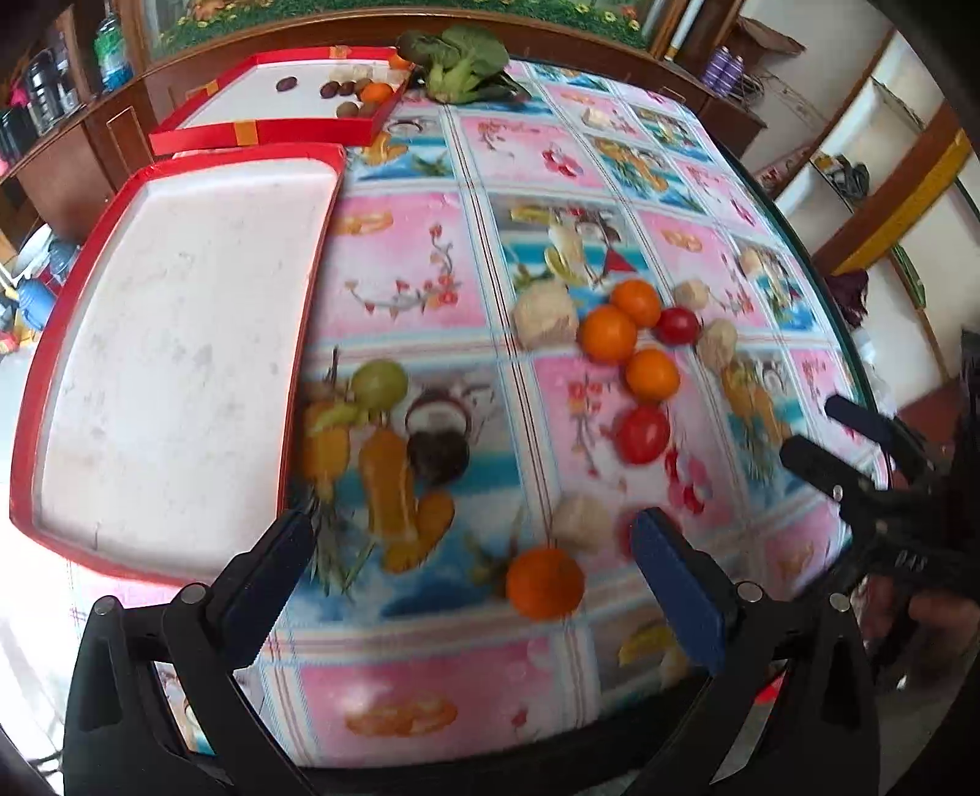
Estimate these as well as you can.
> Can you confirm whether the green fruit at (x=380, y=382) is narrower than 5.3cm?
Yes.
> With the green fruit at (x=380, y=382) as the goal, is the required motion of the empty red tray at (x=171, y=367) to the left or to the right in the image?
Right.
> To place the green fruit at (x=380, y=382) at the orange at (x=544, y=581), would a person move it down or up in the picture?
Down.
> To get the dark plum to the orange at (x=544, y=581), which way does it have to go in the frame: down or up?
Down.
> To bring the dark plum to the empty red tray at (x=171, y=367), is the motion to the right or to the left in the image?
Left.
